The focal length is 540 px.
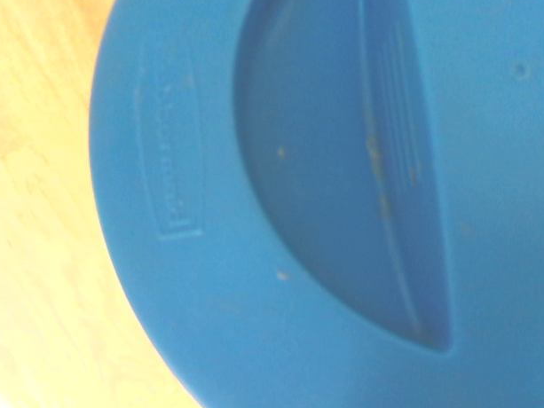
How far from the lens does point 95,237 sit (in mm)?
387

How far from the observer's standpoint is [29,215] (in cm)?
36.3

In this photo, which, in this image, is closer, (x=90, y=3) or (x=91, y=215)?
(x=90, y=3)

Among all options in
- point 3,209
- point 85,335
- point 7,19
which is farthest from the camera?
point 85,335

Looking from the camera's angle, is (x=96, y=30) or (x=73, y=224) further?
(x=73, y=224)

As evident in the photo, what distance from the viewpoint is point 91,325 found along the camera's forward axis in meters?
0.44

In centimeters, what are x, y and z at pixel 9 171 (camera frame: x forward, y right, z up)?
(34.0, -16.4, 2.0)

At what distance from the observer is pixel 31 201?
35.7 cm

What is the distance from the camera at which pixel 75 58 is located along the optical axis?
0.30 metres

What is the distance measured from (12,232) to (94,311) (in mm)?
97

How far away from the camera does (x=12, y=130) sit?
32.4cm

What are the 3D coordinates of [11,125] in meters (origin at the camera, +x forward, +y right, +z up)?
(0.322, -0.153, 0.046)

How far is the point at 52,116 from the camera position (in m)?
0.32

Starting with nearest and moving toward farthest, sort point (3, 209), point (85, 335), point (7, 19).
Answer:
point (7, 19)
point (3, 209)
point (85, 335)

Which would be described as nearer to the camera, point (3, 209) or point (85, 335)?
point (3, 209)

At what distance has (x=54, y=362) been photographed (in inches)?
17.96

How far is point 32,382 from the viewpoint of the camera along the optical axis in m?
0.47

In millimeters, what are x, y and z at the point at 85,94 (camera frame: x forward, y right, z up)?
(321, -110, 65)

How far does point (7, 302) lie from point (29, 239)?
6.7cm

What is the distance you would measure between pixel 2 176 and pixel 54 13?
4.43 inches

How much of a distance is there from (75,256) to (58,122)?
4.32 inches

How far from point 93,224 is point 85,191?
0.03 metres

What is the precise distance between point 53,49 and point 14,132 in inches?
2.37
